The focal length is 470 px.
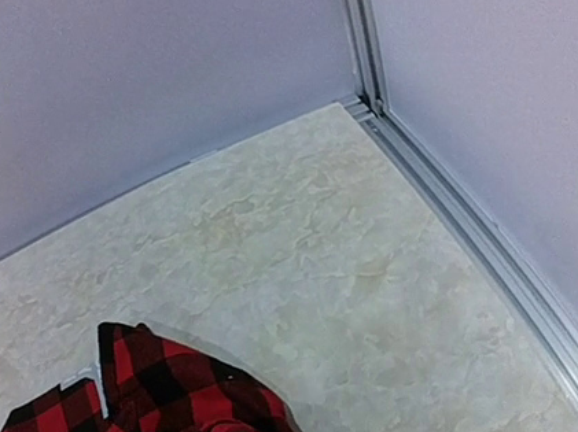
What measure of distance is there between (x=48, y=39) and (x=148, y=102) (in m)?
0.164

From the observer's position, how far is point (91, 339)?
1.600 feet

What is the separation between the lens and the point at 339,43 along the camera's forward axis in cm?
63.9

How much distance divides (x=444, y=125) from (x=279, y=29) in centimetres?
25.2

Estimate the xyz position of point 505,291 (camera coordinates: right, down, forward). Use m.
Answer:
(0.208, 0.070, 0.412)

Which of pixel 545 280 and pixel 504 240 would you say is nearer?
pixel 545 280

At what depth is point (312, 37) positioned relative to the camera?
0.622 meters

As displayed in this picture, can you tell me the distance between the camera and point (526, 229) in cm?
43.4

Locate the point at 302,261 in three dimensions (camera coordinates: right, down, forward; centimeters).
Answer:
(1.4, 4.7, 48.7)

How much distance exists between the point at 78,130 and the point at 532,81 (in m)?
0.549

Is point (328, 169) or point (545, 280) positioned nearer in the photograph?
point (545, 280)

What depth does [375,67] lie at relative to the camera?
0.659 meters

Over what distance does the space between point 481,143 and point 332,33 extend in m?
0.279

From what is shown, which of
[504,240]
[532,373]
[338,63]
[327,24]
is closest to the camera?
[532,373]

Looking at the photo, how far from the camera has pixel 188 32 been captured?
0.564 meters

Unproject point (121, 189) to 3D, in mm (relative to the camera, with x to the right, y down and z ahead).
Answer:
(-254, -42, 681)

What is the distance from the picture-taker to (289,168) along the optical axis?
0.596m

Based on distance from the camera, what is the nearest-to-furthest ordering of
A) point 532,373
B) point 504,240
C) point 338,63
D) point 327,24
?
1. point 532,373
2. point 504,240
3. point 327,24
4. point 338,63

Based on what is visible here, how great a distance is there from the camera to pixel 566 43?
275 mm

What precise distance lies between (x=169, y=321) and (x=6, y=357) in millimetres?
245

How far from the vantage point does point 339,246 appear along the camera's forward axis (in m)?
0.487

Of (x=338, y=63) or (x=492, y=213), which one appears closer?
(x=492, y=213)

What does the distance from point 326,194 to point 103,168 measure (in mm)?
331
